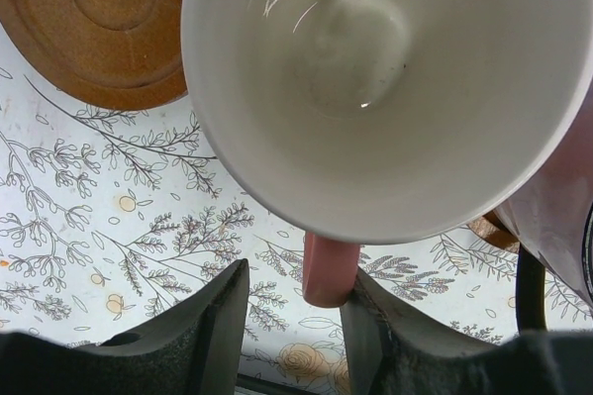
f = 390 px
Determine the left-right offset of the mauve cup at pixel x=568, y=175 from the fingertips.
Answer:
Right 81 millimeters.
